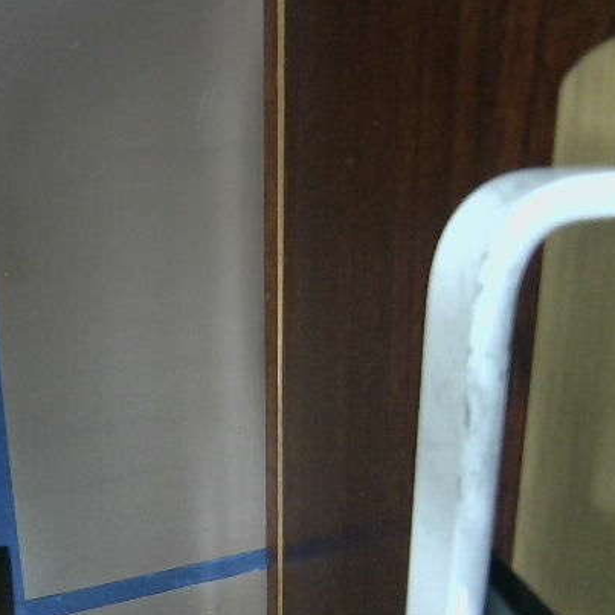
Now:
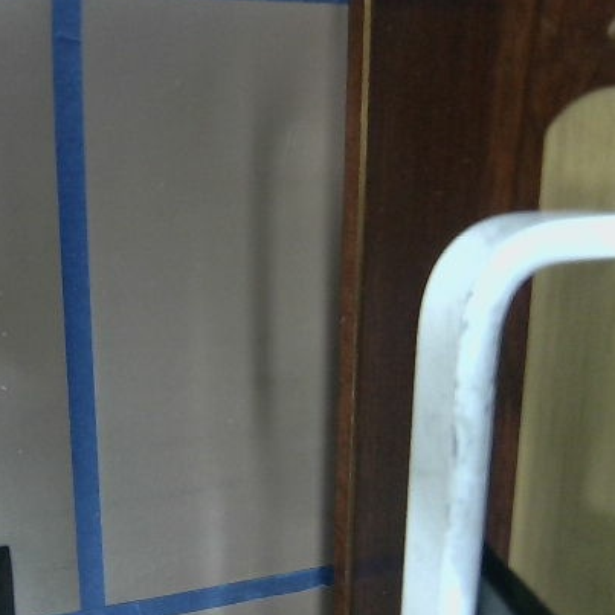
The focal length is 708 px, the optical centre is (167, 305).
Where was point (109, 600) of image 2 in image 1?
[28, 594]
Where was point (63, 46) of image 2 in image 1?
out of view
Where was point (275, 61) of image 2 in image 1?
[183, 21]
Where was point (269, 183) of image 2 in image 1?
[182, 153]
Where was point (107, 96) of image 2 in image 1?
out of view
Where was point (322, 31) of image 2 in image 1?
out of view
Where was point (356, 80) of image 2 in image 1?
[271, 39]
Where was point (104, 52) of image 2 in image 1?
out of view
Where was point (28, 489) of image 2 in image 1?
out of view
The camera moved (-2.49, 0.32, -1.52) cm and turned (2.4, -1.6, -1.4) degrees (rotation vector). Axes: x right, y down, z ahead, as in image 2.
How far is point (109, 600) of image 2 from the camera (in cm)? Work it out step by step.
In image 1: (28, 594)
Lens distortion: small
Without the rotation = (28, 594) rotated by (-2.4, 1.6, 1.4) degrees = (39, 624)
Shift in x = 39 − 109 = -70 px
Pixels from centre = 39 − 167 = -128 px
Depth = (focal length × move right − pixels from centre × move ahead) / shift = (708 × (-2.49) − (-128) × (-1.52)) / (-70) = (-1762.92 − 194.56) / (-70) = -1957.48 / (-70) = 28.0 cm
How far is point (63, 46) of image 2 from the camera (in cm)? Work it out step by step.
In image 1: out of view, so can't triangulate
Depth by eye ≈ 23.6 cm
